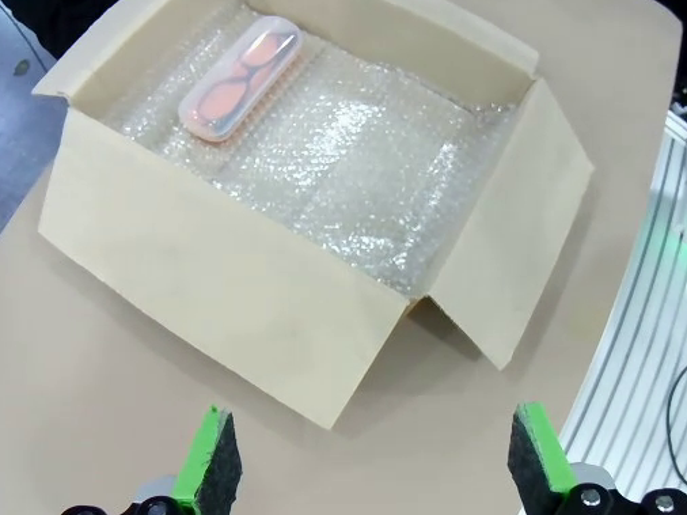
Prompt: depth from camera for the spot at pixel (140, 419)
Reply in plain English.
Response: It's roughly 39.8 centimetres from the lens.

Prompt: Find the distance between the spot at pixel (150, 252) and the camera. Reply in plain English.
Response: The camera is 38.8 centimetres from the spot at pixel (150, 252).

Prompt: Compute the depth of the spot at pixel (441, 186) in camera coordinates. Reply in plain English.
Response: 46.6 centimetres.

